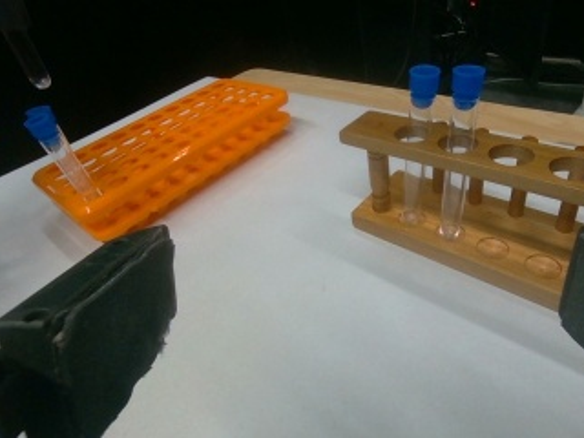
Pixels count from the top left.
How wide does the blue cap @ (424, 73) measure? 0.016 m
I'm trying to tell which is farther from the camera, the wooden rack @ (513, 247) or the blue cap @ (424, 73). the wooden rack
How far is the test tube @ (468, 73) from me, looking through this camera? 0.202 m
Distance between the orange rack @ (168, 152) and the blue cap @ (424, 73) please 0.252 m
